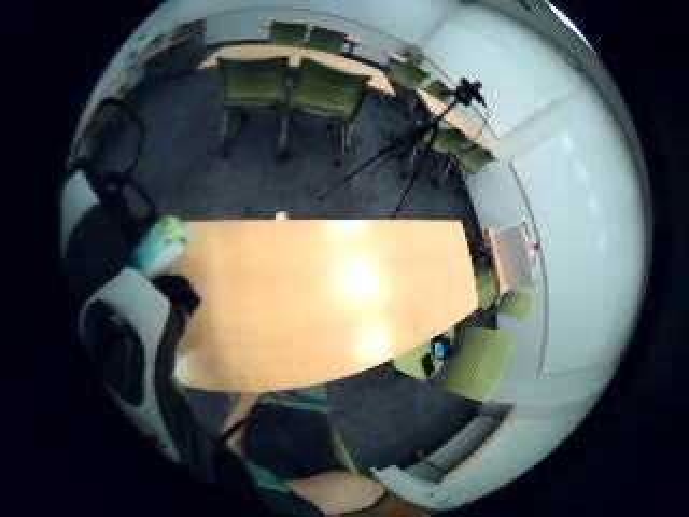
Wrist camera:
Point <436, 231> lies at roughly 658 mm from the camera.
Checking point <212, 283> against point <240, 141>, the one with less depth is point <212, 283>.
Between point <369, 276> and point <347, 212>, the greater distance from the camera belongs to point <347, 212>.
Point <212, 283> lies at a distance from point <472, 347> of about 1288 mm.
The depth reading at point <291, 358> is 345 mm.
